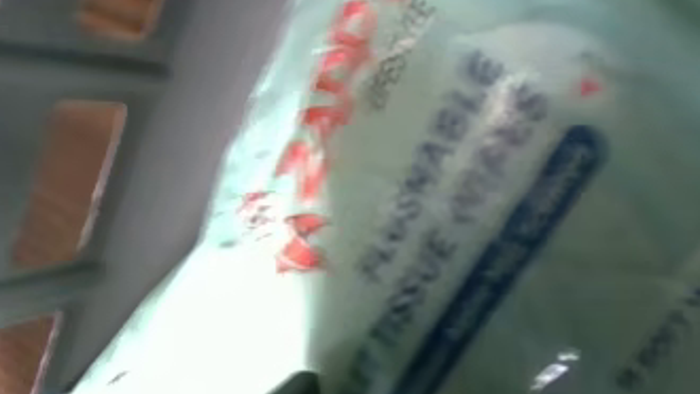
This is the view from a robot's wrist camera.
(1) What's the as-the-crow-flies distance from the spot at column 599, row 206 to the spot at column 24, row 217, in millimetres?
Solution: 79 millimetres or so.
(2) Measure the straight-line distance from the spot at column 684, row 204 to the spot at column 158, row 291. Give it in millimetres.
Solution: It comes to 79 millimetres.
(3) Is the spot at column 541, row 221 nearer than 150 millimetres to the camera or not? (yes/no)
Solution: yes
